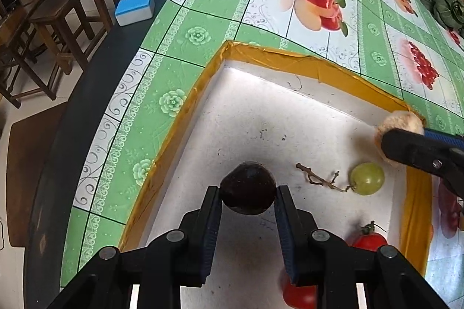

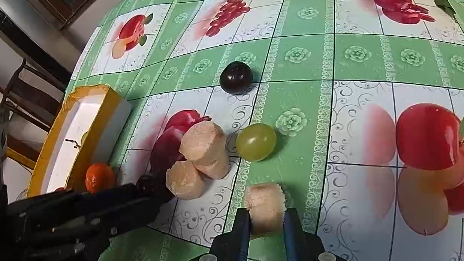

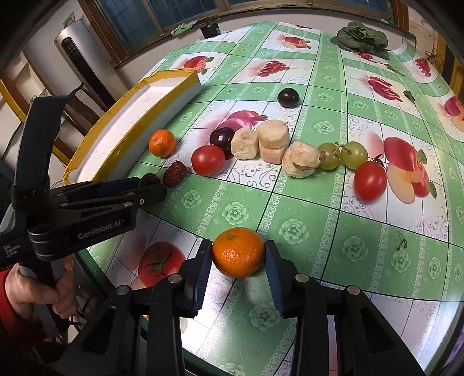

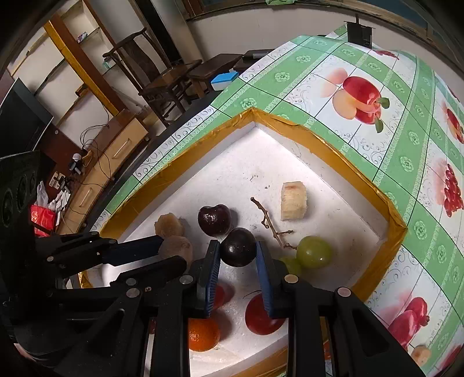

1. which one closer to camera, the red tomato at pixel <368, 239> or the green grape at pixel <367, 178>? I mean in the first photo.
red tomato
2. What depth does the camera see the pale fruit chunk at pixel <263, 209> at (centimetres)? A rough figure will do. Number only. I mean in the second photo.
11
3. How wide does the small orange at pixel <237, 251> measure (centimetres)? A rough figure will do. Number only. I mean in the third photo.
3
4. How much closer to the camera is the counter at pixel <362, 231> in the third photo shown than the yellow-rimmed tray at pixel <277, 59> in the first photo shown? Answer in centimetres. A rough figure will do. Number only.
5
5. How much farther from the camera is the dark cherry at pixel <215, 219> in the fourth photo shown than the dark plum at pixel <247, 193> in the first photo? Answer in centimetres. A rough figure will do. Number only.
3
